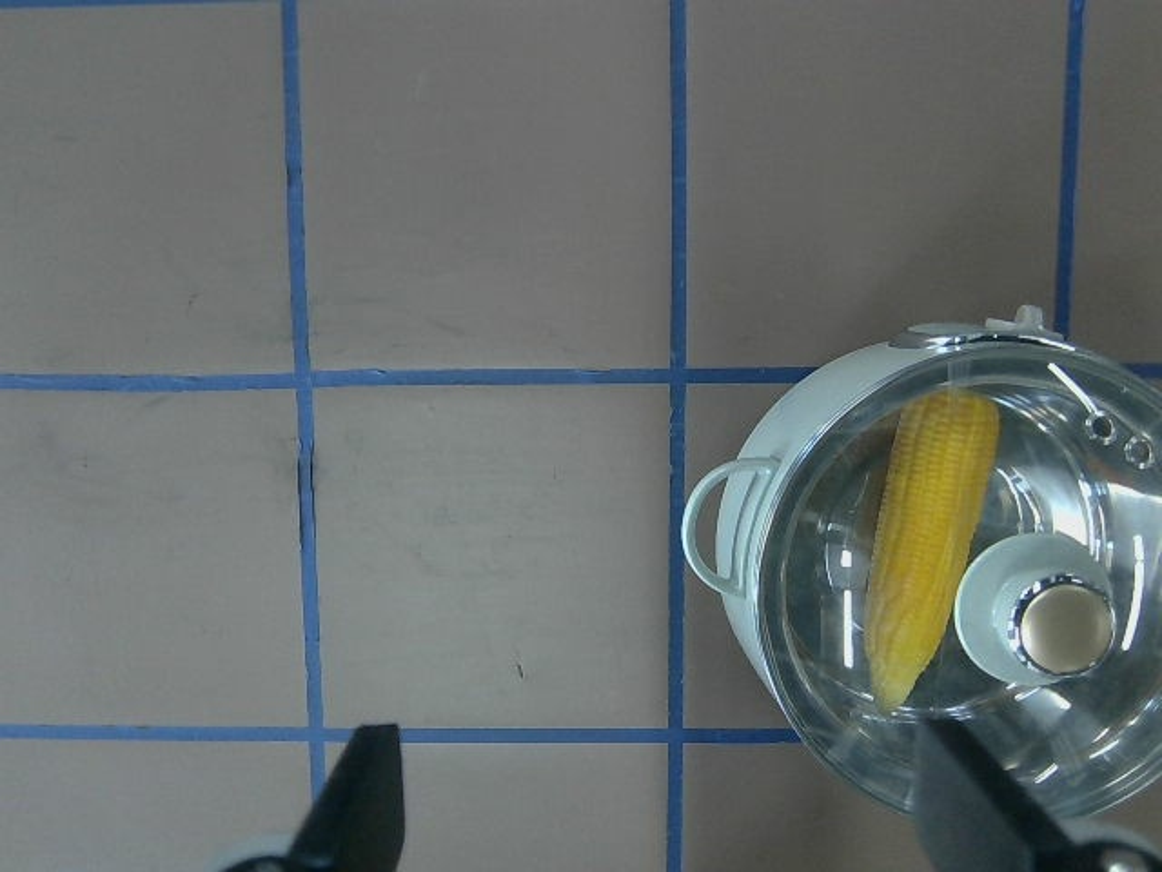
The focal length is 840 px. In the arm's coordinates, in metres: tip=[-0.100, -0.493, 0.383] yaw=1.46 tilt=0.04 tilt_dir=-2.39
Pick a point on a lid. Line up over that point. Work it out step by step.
Lid: at (1019, 444)
Where the gripper would land: (622, 479)
Error right in the picture ≈ 0.224 m
Error up in the picture ≈ 0.027 m
Picture right, in the arm's axes = (cos(yaw), sin(yaw)) = (cos(1.46), sin(1.46)) = (0.111, 0.994)
Picture up, in the arm's axes = (-sin(yaw), cos(yaw)) = (-0.994, 0.111)
Move = error right × picture right + error up × picture up = 0.224 × (0.111, 0.994) + 0.027 × (-0.994, 0.111) = (-0.002, 0.226) m
Goal = tip + move = (-0.100, -0.493) + (-0.002, 0.226) = (-0.102, -0.267) m
Length of the move = √((-0.002)² + 0.226²) = 0.226 m
Already lined up (within 0.02 m)? 0.226 ≥ 0.02, so no
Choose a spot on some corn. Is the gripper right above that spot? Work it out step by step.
Corn: at (941, 458)
Where the gripper would land: (622, 479)
Error right in the picture ≈ 0.169 m
Error up in the picture ≈ 0.023 m
Picture right, in the arm's axes = (cos(yaw), sin(yaw)) = (cos(1.46), sin(1.46)) = (0.111, 0.994)
Picture up, in the arm's axes = (-sin(yaw), cos(yaw)) = (-0.994, 0.111)
Move = error right × picture right + error up × picture up = 0.169 × (0.111, 0.994) + 0.023 × (-0.994, 0.111) = (-0.004, 0.171) m
Goal = tip + move = (-0.100, -0.493) + (-0.004, 0.171) = (-0.104, -0.322) m
Length of the move = √((-0.004)² + 0.171²) = 0.171 m
Lined up (within 0.02 m)? 0.171 ≥ 0.02, so no
